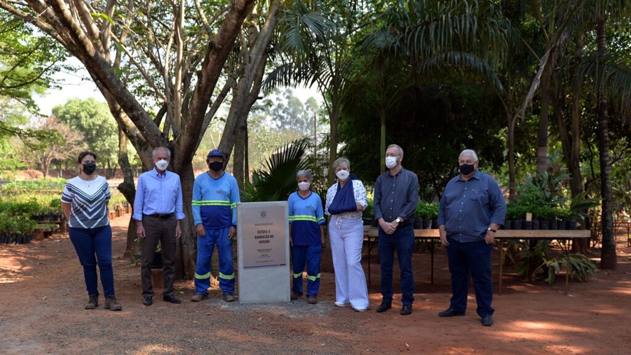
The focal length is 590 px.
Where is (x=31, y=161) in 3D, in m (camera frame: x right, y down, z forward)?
(-27.93, -1.61, 58.00)

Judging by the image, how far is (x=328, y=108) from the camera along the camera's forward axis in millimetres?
10844

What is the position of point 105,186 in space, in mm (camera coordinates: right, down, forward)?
(-2398, 102, 6734)

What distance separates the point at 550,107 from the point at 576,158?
10.6 feet

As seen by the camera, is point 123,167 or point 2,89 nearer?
point 123,167

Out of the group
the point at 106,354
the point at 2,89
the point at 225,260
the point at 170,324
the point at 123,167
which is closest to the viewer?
the point at 106,354

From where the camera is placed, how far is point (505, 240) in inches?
368

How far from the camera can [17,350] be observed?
527 cm

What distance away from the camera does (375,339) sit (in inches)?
229

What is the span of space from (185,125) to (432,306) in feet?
13.8

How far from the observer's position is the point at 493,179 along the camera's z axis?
6559 mm

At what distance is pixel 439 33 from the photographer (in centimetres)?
945

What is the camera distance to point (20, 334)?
5.83 metres

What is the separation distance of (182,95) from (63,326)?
5.86 m

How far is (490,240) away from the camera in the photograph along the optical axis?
6289 mm

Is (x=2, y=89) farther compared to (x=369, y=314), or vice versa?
(x=2, y=89)

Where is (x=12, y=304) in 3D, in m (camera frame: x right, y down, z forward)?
(-3.74, 1.57, 7.27)

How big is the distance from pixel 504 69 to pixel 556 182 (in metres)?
4.34

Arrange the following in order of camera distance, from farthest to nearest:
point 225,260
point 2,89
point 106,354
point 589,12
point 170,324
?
point 2,89 → point 589,12 → point 225,260 → point 170,324 → point 106,354

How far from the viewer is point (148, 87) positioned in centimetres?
1605

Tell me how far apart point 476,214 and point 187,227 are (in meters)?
4.48

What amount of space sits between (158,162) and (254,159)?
65982 mm

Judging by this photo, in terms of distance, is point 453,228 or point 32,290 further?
point 32,290
